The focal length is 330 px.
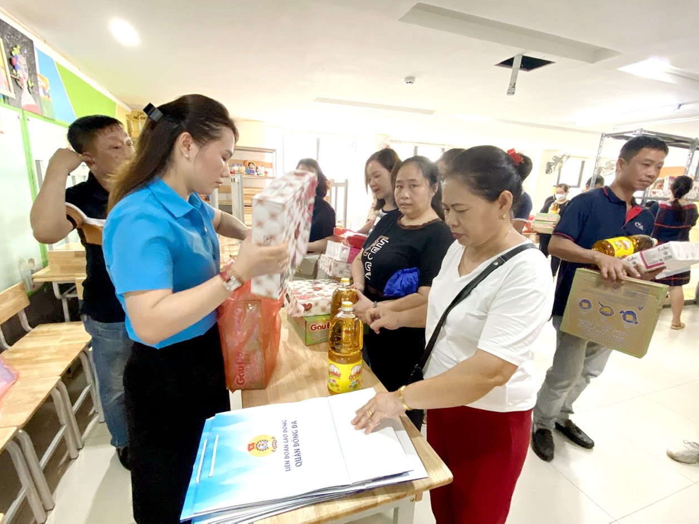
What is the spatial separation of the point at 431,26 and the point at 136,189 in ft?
8.30

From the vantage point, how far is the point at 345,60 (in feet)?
10.5

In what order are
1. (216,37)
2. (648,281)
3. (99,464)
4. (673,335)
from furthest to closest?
(673,335)
(216,37)
(99,464)
(648,281)

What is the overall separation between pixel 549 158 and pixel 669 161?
12.8ft

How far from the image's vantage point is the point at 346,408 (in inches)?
31.8

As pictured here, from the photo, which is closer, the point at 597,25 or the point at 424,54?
the point at 597,25

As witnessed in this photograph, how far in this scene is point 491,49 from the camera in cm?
283

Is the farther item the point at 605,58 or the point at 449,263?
the point at 605,58

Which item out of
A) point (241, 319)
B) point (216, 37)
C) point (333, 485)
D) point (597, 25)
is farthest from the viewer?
point (216, 37)

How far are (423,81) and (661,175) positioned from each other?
42.2 feet

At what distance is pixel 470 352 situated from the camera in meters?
0.88

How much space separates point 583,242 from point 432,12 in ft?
6.19

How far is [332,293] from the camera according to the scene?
1242 millimetres

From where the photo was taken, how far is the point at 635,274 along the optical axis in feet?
4.63

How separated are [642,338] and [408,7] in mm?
2308

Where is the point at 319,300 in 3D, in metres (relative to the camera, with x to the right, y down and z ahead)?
(-0.11, 0.14, 1.19)

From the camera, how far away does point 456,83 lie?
377 centimetres

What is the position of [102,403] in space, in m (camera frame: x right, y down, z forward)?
(-1.27, 0.73, 1.68)

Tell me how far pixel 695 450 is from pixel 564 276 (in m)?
1.29

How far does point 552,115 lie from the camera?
5.16 meters

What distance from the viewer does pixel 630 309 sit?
1360 mm

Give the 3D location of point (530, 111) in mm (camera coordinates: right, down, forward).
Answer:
(2750, -2283, 5005)

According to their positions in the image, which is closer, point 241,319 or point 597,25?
point 241,319
